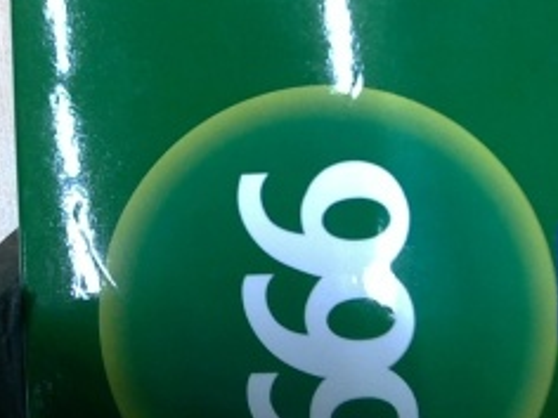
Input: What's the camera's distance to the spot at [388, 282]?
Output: Around 67 mm.
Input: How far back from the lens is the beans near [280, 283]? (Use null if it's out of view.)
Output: null
